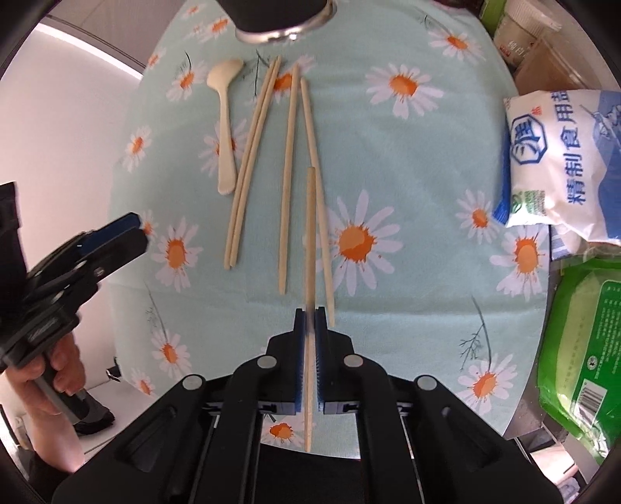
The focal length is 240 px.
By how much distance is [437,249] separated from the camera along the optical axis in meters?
0.140

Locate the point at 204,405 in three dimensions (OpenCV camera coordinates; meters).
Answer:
(-0.034, 0.048, 0.061)

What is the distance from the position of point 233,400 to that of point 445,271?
5.60 inches

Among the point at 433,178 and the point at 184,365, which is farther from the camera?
the point at 184,365

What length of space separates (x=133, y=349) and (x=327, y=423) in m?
0.241

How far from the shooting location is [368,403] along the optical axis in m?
0.058

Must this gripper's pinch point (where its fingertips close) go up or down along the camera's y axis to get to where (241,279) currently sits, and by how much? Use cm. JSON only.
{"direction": "up", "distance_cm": 2.0}

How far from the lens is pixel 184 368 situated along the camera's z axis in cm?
19.6

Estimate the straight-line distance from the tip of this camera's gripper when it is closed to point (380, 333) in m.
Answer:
0.055

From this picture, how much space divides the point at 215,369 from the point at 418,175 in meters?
0.226

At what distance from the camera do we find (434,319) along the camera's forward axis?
0.141 meters

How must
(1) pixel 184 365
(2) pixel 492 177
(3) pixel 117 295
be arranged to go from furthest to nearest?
(3) pixel 117 295 > (1) pixel 184 365 > (2) pixel 492 177

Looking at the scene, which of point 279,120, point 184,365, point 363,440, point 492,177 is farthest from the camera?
point 184,365

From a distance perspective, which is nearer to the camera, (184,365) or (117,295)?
(184,365)

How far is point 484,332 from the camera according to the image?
13.0 centimetres

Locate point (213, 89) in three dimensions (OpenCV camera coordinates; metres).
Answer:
(-0.096, -0.169, 0.182)

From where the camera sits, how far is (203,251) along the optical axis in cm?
18.4

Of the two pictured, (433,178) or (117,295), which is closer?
(433,178)

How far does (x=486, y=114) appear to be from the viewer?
122mm

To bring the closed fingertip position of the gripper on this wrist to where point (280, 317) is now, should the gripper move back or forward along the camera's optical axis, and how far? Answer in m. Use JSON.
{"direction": "forward", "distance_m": 0.039}

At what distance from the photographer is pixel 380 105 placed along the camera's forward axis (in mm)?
145

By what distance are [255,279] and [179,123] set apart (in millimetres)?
183

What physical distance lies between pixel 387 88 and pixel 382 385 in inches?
7.51

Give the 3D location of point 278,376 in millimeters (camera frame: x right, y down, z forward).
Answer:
(-10, 41, 75)

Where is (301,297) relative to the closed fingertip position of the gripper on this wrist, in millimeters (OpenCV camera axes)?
(-6, -8, 35)

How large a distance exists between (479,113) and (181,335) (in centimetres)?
32.4

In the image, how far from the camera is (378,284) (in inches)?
5.93
